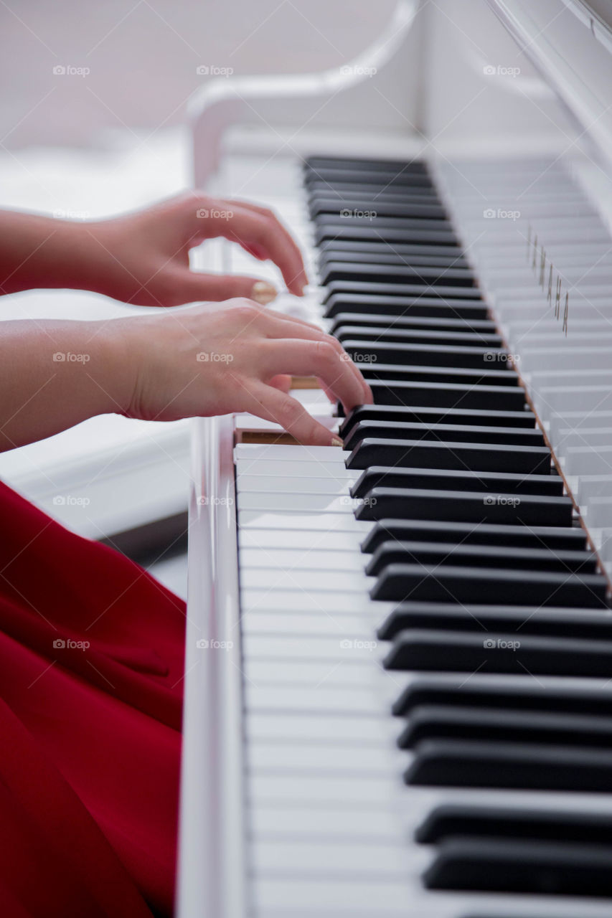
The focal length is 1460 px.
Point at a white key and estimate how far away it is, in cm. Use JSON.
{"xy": [303, 559], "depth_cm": 60.1}
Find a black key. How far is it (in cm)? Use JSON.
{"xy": [490, 587], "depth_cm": 57.0}
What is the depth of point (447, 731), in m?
0.515
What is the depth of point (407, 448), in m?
0.646
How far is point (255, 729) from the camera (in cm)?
52.5
